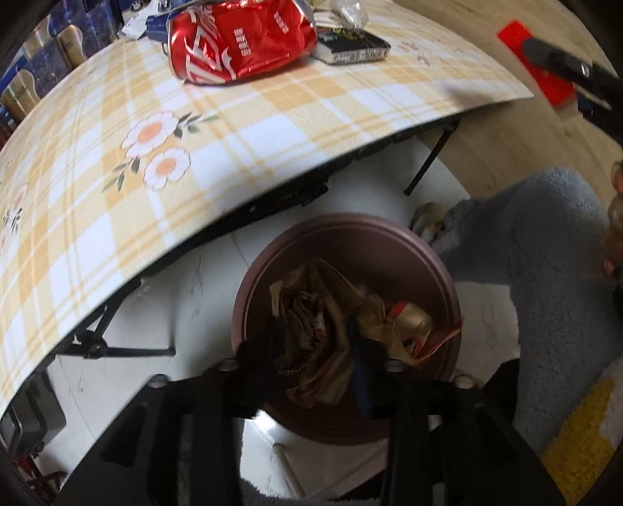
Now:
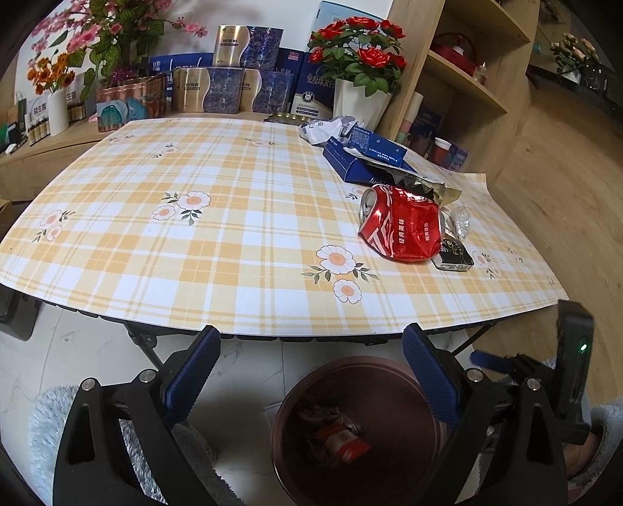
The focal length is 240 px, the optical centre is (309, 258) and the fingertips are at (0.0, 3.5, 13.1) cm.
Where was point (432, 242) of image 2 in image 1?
[295, 29]
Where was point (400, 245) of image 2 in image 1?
[244, 58]
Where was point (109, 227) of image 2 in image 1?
out of view
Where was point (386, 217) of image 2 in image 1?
[195, 36]
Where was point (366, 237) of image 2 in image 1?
[186, 77]
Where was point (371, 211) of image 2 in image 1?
[170, 42]
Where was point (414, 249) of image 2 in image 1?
[272, 52]
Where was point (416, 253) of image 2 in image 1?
[276, 54]
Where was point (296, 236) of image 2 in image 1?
[98, 145]
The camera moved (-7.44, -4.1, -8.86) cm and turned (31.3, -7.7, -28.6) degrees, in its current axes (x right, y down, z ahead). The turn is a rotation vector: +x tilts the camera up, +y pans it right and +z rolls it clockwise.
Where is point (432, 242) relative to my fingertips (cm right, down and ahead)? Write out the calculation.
Match in image 1: (295, 29)
Lens distortion: large, but it has little effect on this depth
Corrected for the turn = (295, 29) rotated by (-31.3, 7.7, 28.6) degrees = (384, 221)
Shift in x = 384 - 432 = -48 px
Pixels from centre = 384 - 309 = 75 px
Depth = (focal length · move right - pixels from centre · move ahead) / shift = (240 · (-7.44) - 75 · (-8.86)) / (-48) = (-1785.6 - (-664.5)) / (-48) = -1121.1 / (-48) = 23.4 cm
Right of the camera ≈ 13.1 cm
Down from the camera ≈ -1.7 cm
Offset = (right, down, depth) - fingertips = (13.1, -1.7, 23.4) - (0.0, 3.5, 13.1) = (13.1, -5.2, 10.3) cm
Between the fingers? no
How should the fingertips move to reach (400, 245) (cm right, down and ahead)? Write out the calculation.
Match in image 1: (244, 58)
Lens distortion: large, but it has little effect on this depth
Corrected for the turn = (244, 58) rotated by (-31.3, 7.7, 28.6) degrees = (339, 221)
Shift in x = 339 - 400 = -61 px
Pixels from centre = 339 - 309 = 30 px
Depth = (focal length · move right - pixels from centre · move ahead) / shift = (240 · (-7.44) - 30 · (-8.86)) / (-61) = (-1785.6 - (-265.8)) / (-61) = -1519.8 / (-61) = 24.9 cm
Right of the camera ≈ 9.9 cm
Down from the camera ≈ -1.5 cm
Offset = (right, down, depth) - fingertips = (9.9, -1.5, 24.9) - (0.0, 3.5, 13.1) = (9.9, -5.0, 11.8) cm
Between the fingers? no
